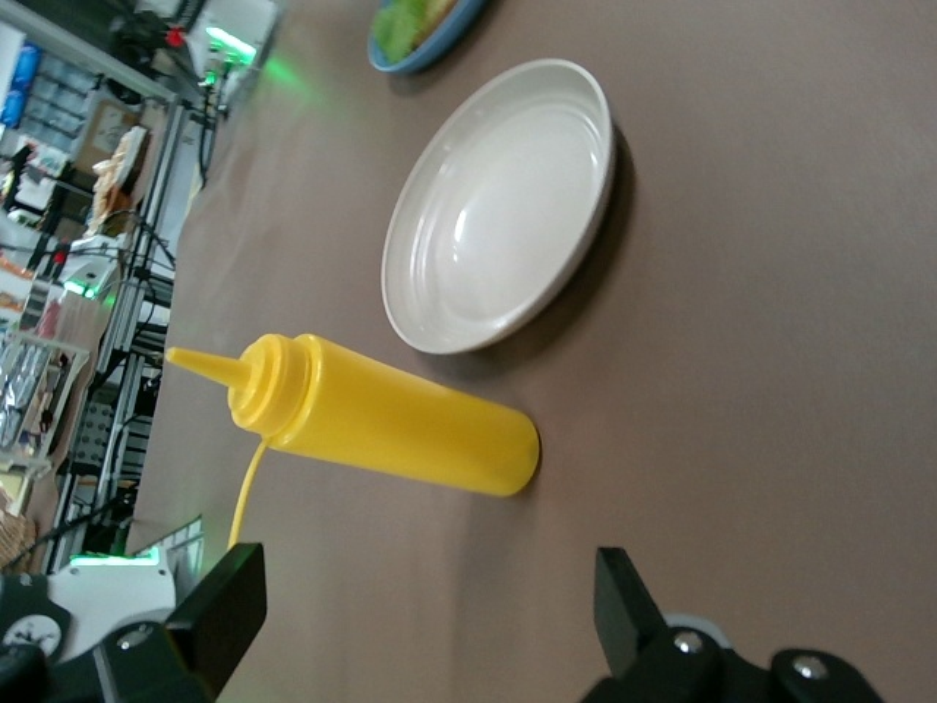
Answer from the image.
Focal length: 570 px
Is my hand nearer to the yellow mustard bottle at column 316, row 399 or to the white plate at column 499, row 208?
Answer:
yellow mustard bottle
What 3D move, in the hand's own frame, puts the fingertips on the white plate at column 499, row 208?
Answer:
right: 3.1 cm, up: 13.0 cm and forward: 22.8 cm
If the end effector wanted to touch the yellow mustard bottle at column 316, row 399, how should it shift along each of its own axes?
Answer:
left: 4.5 cm, up: 3.8 cm and forward: 4.6 cm
